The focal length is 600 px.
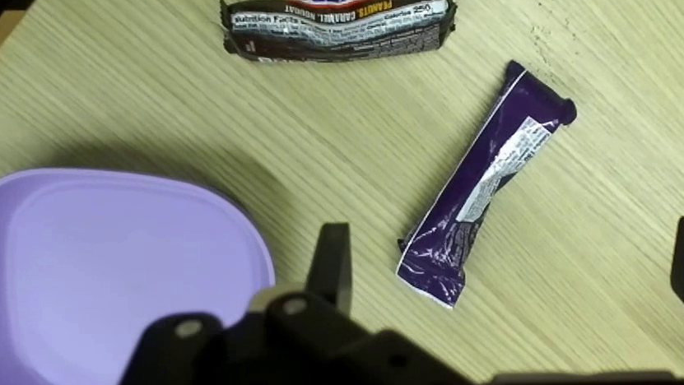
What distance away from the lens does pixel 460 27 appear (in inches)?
13.14

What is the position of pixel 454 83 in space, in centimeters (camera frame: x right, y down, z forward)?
(6.6, -6.3, 34.3)

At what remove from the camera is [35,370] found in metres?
0.413

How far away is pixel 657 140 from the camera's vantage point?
34.4 centimetres

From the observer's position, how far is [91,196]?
37.8 cm

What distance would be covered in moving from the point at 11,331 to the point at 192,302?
116 millimetres

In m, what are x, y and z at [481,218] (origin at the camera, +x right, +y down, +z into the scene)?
(0.083, 0.016, 0.354)

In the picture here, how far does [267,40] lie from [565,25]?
0.167 m

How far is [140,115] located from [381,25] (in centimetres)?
15.3

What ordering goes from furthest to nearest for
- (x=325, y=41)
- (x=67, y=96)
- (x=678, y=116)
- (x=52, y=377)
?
(x=52, y=377)
(x=67, y=96)
(x=678, y=116)
(x=325, y=41)

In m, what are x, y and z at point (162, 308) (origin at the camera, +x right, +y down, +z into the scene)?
(-0.113, 0.073, 0.397)

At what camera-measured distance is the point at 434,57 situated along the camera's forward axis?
34.0 cm

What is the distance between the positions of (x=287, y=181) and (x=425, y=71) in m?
0.105

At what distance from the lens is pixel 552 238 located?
367 millimetres

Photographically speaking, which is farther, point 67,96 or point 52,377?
point 52,377

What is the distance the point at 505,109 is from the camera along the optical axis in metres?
0.328

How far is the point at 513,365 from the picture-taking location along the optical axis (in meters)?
0.395

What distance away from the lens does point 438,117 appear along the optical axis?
13.77 inches

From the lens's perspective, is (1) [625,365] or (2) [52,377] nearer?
(1) [625,365]

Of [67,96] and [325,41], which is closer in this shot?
[325,41]

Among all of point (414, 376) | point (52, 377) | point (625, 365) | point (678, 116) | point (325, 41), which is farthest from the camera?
point (52, 377)

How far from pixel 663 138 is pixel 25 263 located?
39.8 cm

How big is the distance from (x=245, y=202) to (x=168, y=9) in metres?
0.119
